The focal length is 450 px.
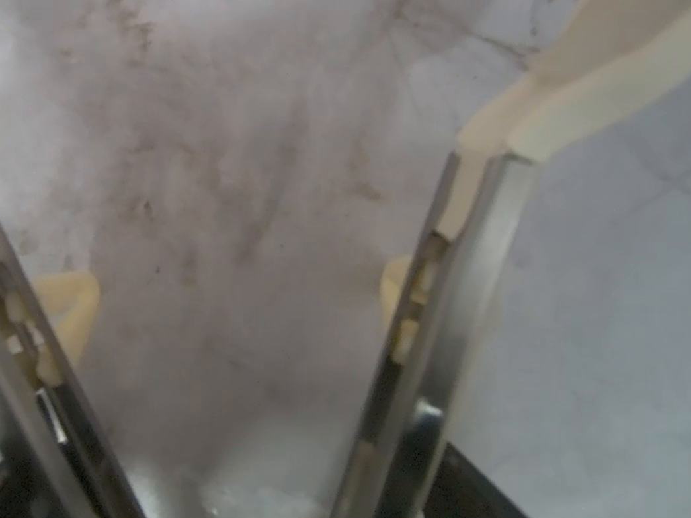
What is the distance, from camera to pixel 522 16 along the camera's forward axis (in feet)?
0.376

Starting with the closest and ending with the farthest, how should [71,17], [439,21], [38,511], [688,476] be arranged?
[38,511] < [71,17] < [439,21] < [688,476]

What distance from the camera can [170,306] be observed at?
0.325ft

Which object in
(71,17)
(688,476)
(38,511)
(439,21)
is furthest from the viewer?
(688,476)

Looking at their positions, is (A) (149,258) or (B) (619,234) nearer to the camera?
(A) (149,258)

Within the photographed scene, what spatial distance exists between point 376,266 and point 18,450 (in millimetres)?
79

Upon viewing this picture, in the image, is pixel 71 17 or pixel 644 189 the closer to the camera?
pixel 71 17

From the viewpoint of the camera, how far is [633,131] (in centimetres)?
12.4

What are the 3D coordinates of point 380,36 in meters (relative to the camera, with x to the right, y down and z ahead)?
(0.007, -0.049, 0.106)

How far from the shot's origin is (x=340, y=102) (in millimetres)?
105

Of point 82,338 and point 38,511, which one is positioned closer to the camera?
point 38,511

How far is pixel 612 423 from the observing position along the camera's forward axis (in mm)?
128

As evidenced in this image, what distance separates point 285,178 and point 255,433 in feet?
0.185

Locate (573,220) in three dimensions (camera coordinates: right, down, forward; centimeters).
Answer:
(5.1, -1.0, 12.2)

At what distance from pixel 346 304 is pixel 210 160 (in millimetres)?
45

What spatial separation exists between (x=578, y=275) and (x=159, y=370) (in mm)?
101

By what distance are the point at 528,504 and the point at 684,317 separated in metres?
0.056

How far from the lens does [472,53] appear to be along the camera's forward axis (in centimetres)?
11.2

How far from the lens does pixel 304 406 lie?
0.109 metres

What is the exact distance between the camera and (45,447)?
61mm

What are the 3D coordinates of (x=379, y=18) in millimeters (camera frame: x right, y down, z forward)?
(7, -53, 106)

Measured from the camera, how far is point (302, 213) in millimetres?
105

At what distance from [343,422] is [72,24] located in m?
0.108
